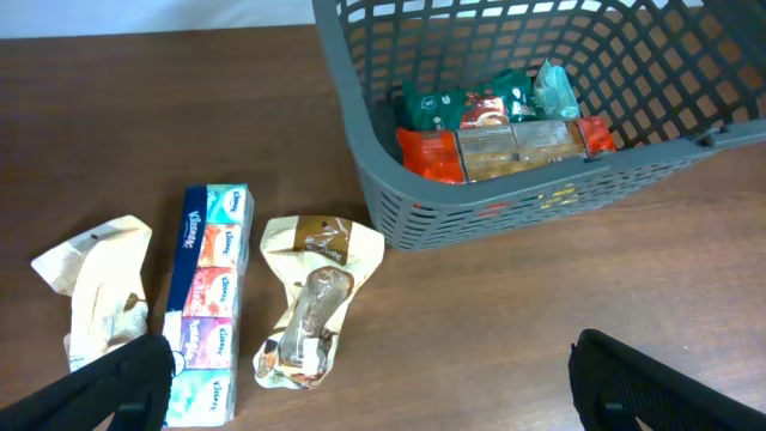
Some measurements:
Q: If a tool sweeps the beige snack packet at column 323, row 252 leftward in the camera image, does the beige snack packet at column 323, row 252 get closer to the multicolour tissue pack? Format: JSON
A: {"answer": "yes"}
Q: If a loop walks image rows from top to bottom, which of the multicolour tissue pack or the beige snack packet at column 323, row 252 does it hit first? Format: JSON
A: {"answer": "the beige snack packet"}
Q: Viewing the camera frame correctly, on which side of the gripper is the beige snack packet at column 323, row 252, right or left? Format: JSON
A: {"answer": "left"}
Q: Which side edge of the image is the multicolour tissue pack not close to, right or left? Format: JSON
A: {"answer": "right"}
